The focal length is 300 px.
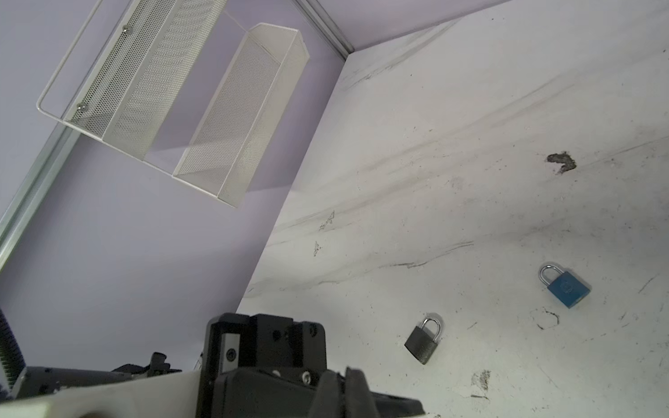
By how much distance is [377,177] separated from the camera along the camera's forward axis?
0.54 meters

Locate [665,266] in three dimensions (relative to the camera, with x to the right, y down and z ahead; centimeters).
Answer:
(28.8, 4.7, 25.6)

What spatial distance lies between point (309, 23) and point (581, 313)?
0.76 m

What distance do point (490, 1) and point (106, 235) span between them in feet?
2.56

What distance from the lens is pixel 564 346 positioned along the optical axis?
0.28 m

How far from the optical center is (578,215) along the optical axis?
1.027 ft

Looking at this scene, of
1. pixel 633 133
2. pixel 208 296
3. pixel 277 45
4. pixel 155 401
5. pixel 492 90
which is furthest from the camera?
pixel 208 296

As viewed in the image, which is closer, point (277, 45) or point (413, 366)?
point (413, 366)

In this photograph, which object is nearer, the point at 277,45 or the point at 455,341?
the point at 455,341

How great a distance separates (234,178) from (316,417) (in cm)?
49.4

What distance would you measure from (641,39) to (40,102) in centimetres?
79.9

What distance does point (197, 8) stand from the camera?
0.51 metres

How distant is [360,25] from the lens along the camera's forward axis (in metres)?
0.73

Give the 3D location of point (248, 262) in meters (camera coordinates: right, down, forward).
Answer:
(-0.204, 0.118, 0.720)

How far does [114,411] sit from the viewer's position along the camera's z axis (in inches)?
3.71

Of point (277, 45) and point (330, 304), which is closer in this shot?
point (330, 304)

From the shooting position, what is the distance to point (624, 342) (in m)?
0.25

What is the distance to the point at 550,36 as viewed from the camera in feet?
1.37

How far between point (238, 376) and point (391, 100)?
55.6cm

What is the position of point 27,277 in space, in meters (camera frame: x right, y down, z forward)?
(-0.485, 0.101, 0.483)

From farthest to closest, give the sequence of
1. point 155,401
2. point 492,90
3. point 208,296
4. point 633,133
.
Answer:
point 208,296, point 492,90, point 633,133, point 155,401

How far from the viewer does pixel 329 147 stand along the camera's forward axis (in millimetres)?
682

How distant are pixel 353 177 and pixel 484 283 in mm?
306
